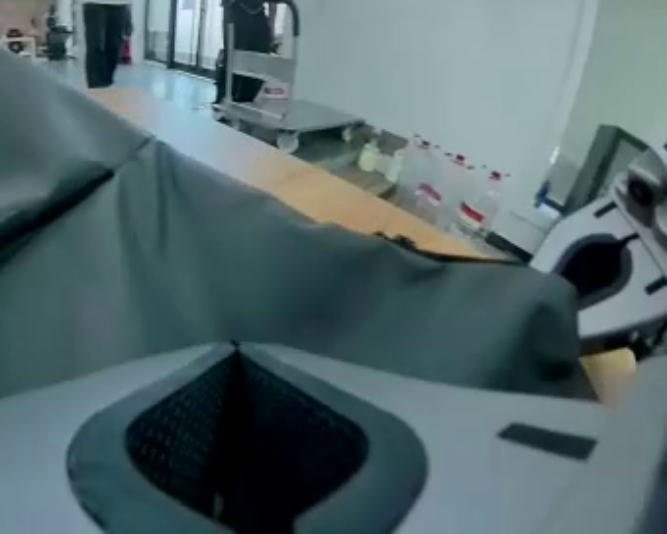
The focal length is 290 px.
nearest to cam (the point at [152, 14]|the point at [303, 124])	The point at [303, 124]
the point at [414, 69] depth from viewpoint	2.0 metres
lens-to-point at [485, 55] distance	1.7 metres
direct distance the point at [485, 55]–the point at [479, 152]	0.7 metres
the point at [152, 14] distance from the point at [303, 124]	4.5 metres
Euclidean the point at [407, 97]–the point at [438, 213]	0.9 metres
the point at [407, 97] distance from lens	2.1 metres
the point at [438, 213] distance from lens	2.1 metres
